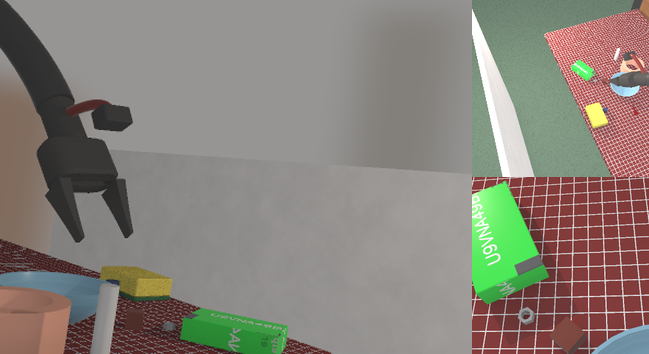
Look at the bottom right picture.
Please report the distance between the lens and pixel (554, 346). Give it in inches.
9.3 in.
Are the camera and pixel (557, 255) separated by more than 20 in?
Nope.
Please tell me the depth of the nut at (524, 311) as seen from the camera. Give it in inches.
9.9 in.
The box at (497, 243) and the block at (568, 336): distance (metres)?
0.110 m.
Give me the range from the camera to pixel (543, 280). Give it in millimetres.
269 mm.
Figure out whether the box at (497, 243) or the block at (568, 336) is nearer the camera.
The block.
